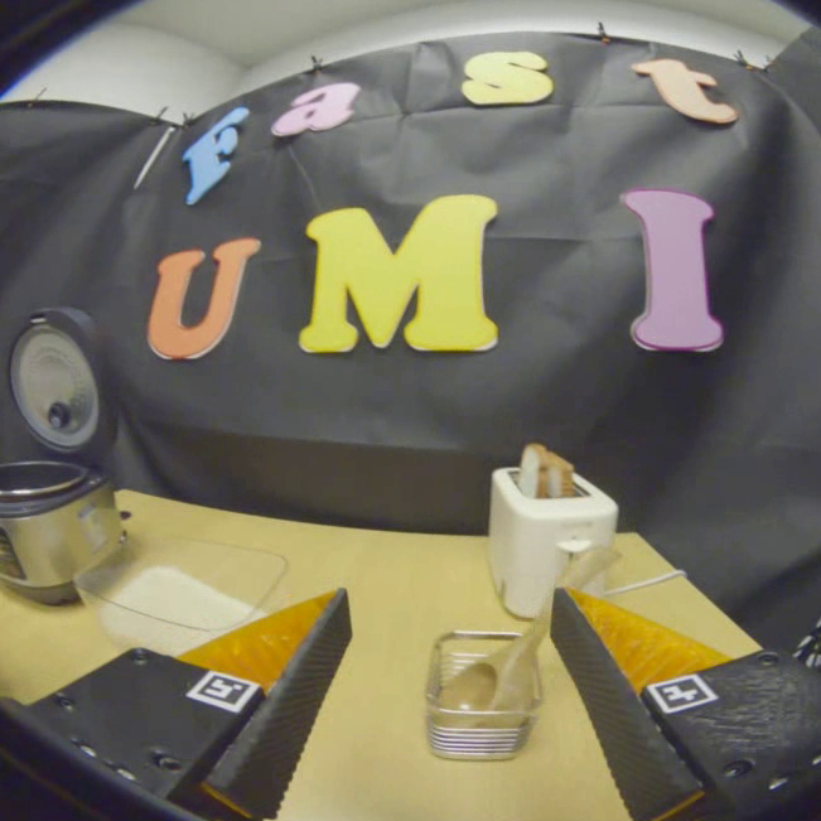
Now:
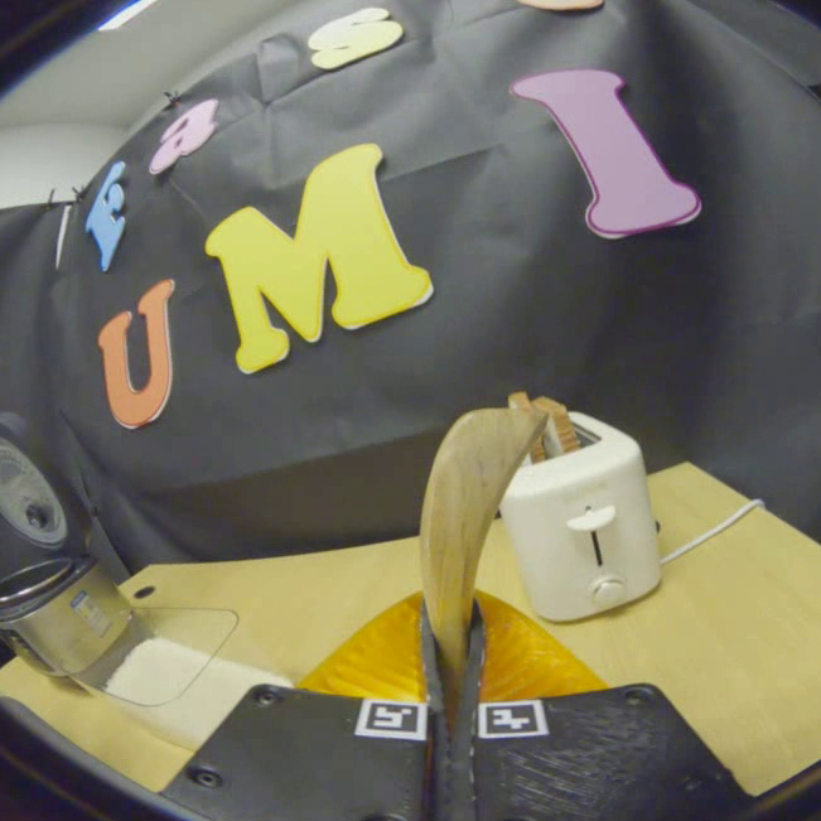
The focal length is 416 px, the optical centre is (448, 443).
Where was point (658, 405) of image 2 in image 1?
[628, 485]
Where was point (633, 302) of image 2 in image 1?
[641, 399]
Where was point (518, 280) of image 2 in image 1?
[564, 357]
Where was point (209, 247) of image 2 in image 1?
[311, 229]
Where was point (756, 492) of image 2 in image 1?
[681, 565]
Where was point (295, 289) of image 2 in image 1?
[379, 298]
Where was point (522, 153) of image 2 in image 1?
[605, 255]
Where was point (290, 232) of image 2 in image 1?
[393, 247]
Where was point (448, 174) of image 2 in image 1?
[544, 252]
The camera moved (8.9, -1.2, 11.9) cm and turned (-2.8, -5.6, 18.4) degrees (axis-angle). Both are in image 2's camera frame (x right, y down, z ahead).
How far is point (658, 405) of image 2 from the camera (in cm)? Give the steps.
Match in image 1: (628, 485)
Lens distortion: too large to triangulate
Estimated depth ≈ 50.4 cm
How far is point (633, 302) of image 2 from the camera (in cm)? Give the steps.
Match in image 1: (641, 399)
Lens distortion: too large to triangulate
Estimated depth ≈ 45.0 cm
